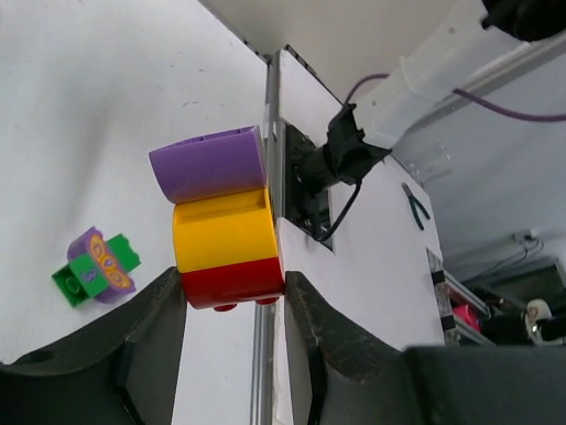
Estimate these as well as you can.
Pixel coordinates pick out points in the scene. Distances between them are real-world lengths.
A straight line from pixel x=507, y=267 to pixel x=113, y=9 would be 2794 millimeters long.
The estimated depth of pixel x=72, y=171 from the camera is 381 millimeters.
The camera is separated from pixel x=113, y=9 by 515 millimeters.
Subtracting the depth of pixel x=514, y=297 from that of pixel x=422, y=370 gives -2831 millimeters.
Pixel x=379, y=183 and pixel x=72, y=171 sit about 701 millimeters from each other.
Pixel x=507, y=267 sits 2743 millimeters from the camera.
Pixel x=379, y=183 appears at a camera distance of 957 millimeters.
